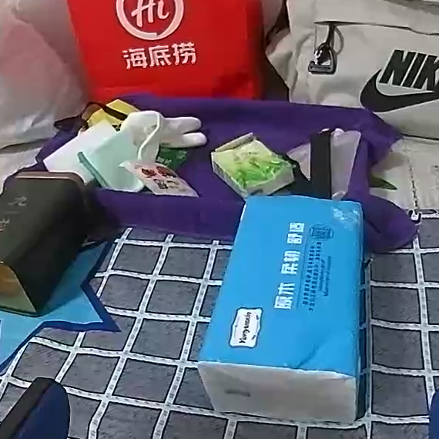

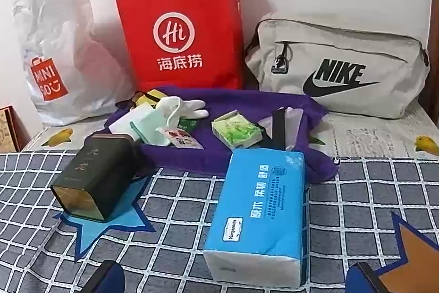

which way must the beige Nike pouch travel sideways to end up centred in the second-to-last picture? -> Left.
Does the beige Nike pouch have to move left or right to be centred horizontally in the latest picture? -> Left.
